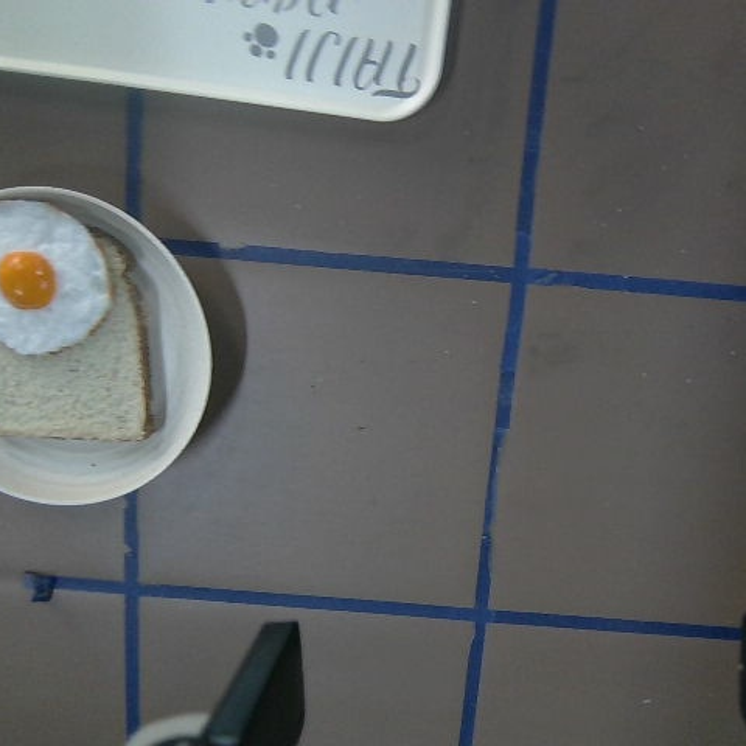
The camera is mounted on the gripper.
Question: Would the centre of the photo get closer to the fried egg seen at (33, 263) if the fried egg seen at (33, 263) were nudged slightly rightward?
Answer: yes

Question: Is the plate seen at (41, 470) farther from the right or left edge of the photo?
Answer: right

